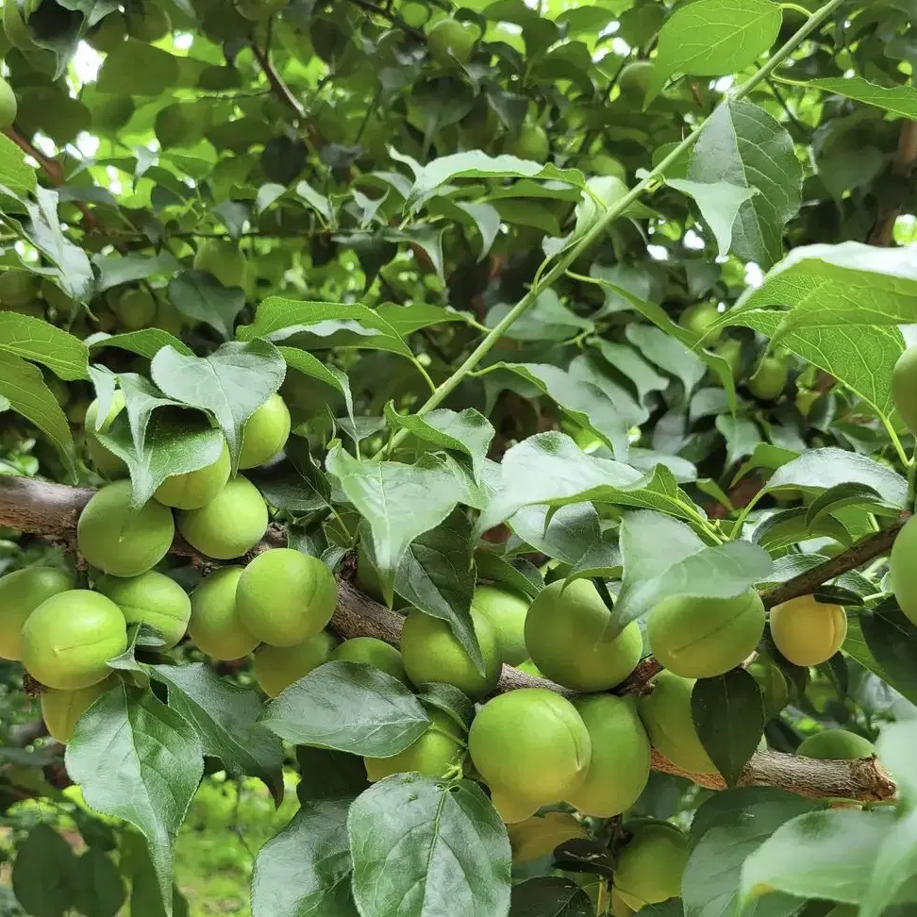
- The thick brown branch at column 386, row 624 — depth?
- 52.5 cm from the camera.
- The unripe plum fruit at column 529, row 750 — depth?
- 43.2 cm from the camera.
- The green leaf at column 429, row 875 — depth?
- 41.3 cm from the camera.
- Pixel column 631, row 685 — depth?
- 48.4 cm from the camera.
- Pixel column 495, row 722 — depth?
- 44.2 cm from the camera.
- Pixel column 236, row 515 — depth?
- 49.7 cm from the camera.
